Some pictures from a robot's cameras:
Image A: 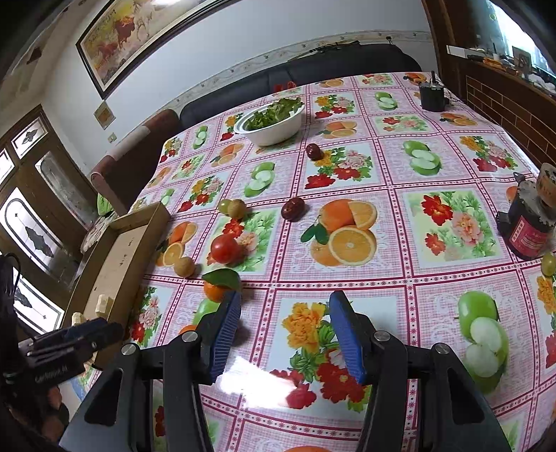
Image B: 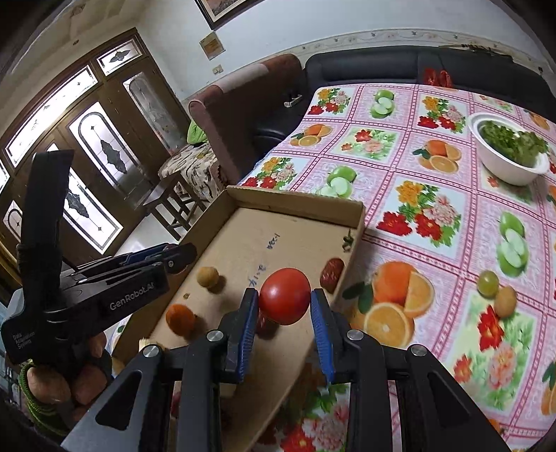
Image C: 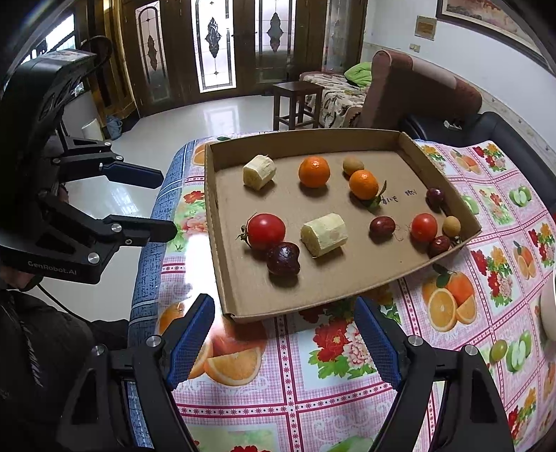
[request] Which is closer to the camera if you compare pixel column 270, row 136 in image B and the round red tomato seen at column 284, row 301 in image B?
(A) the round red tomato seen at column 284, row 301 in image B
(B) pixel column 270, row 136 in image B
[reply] A
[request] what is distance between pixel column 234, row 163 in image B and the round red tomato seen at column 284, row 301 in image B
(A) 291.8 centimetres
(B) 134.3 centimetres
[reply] B
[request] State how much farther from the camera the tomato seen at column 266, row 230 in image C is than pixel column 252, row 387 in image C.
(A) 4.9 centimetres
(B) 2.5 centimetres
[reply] A
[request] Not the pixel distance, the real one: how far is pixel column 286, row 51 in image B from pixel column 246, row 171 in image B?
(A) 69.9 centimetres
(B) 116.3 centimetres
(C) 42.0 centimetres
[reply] B
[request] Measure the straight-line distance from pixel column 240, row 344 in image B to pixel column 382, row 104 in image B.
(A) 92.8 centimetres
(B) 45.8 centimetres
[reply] B
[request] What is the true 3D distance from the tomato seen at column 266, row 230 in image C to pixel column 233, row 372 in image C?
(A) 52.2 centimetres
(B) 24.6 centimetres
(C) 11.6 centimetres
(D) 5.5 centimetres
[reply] C
